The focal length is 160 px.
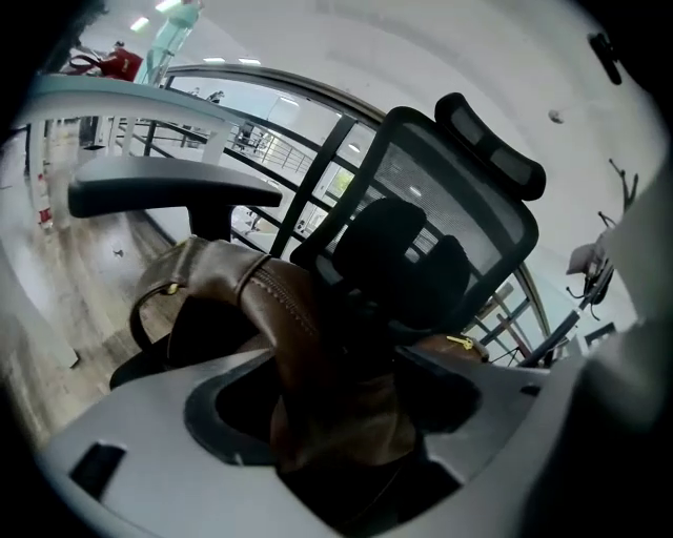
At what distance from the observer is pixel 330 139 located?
477 mm

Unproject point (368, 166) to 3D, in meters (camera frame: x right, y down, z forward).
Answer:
(0.071, -0.236, 0.326)

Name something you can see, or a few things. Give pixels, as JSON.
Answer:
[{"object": "brown leather bag", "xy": [285, 304]}]

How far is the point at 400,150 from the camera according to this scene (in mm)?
313

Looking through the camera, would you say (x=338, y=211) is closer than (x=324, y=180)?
Yes

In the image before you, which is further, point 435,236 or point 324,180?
point 324,180

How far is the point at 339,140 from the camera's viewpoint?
18.83 inches

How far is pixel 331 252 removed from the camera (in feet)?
1.18

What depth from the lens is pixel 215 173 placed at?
5.22 inches

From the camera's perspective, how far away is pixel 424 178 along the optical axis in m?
0.31

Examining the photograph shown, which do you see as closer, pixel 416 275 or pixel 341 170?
pixel 416 275

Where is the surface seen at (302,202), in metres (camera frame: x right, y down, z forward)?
(-0.140, -0.261, 0.588)

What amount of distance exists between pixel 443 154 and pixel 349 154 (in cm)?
33.4

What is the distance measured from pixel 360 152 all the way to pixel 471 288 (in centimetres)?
56.1

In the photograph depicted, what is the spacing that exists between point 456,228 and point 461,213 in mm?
39

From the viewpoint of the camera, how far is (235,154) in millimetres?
547

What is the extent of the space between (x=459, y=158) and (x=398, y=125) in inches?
6.79

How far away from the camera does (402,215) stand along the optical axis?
12.87 inches
